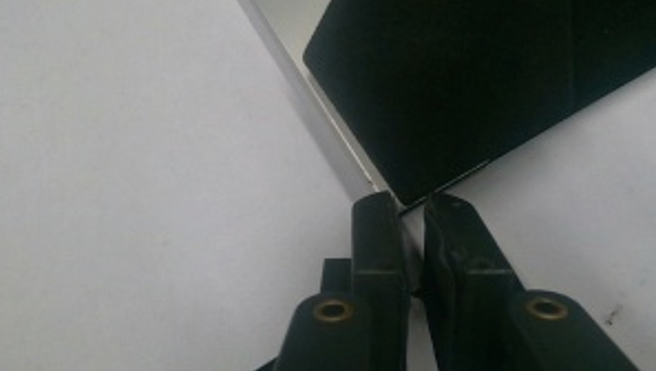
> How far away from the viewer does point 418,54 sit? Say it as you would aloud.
Twelve centimetres.
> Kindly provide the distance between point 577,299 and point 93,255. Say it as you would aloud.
Twelve centimetres.
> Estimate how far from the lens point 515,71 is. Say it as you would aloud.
Twelve centimetres.
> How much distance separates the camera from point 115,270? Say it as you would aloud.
Twelve centimetres.
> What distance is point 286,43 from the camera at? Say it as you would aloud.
Fourteen centimetres.
